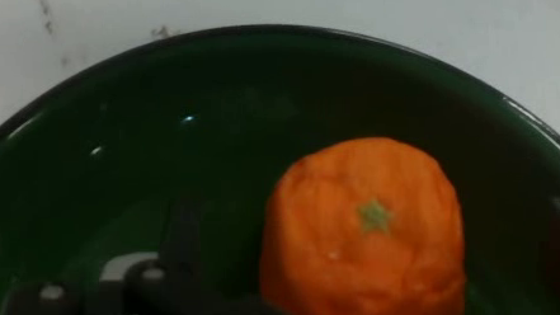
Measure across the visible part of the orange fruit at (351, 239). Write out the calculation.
Real size ≈ 5.2 cm
Edge pixels: (262, 242), (463, 236)
Size in the image = √((463 − 262)² + (242 − 236)²) = 201 px
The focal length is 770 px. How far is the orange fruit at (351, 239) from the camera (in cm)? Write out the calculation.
Distance from the camera = focal length × real size / size in the image = 770 × 5.2 / 201 = 19.9 cm
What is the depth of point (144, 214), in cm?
24.3
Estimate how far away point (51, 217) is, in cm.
23.8
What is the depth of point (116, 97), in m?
0.241
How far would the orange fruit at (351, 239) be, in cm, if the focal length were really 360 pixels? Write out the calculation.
Distance from the camera = focal length × real size / size in the image = 360 × 5.2 / 201 = 9.3 cm
